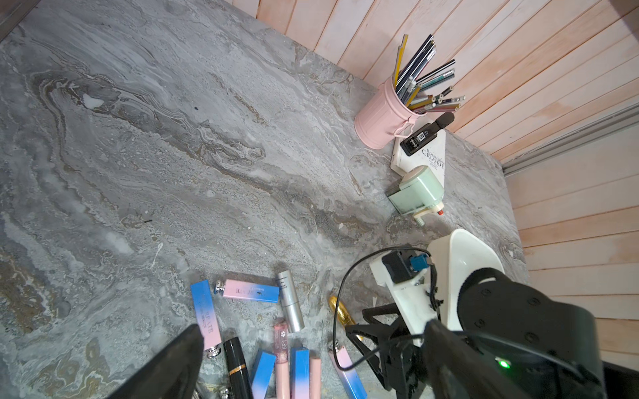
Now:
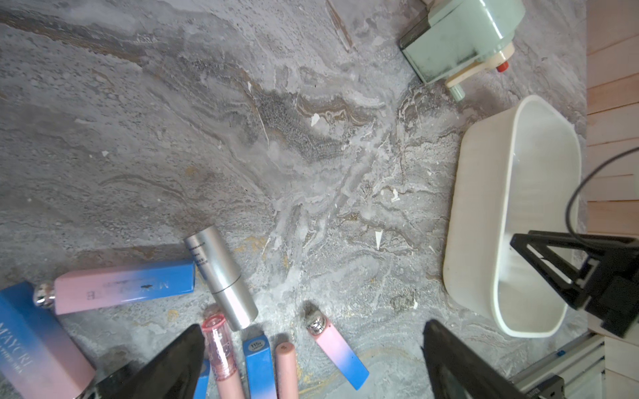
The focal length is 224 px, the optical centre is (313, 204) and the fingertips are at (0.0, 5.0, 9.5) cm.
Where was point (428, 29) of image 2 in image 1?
[399, 191]
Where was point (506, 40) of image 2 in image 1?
[438, 200]
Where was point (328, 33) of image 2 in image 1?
[350, 186]
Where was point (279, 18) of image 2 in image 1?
[328, 178]
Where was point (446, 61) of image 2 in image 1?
[410, 206]
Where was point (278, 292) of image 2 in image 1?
[313, 320]
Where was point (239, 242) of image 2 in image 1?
[297, 284]
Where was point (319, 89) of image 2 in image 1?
[344, 211]
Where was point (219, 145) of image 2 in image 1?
[295, 231]
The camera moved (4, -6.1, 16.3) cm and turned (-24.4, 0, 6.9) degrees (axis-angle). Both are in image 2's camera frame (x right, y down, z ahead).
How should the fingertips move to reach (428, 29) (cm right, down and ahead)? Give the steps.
Same point in image 1: (399, 191)
Lens distortion: small, but non-square pixels can throw off triangulation
Estimated depth ~ 21.1 cm
Right of the camera ~ 10.8 cm
Down from the camera ~ -15.5 cm
From the fingertips = (right, down, depth) - fingertips = (10.8, -15.5, 21.1) - (0.0, 5.0, 9.5) = (10.8, -20.5, 11.6) cm
Between the fingers? no
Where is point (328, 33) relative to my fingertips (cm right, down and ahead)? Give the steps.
Same point in image 1: (350, 186)
Lens distortion: small, but non-square pixels can throw off triangulation
Estimated depth ~ 21.1 cm
Right of the camera ~ 1.4 cm
Down from the camera ~ -15.1 cm
From the fingertips = (right, down, depth) - fingertips = (1.4, -15.1, 21.1) - (0.0, 5.0, 9.5) = (1.4, -20.1, 11.6) cm
Between the fingers? no
